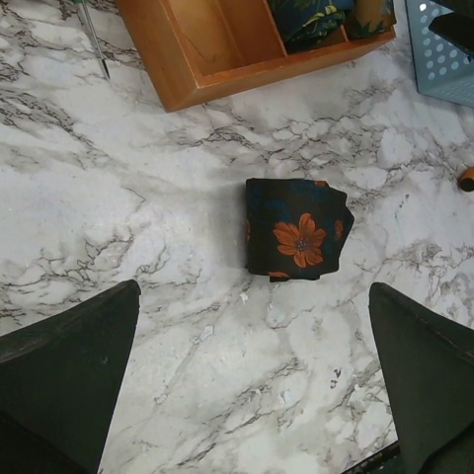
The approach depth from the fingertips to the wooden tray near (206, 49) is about 0.228m.
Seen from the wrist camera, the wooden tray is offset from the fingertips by 0.043m to the left.
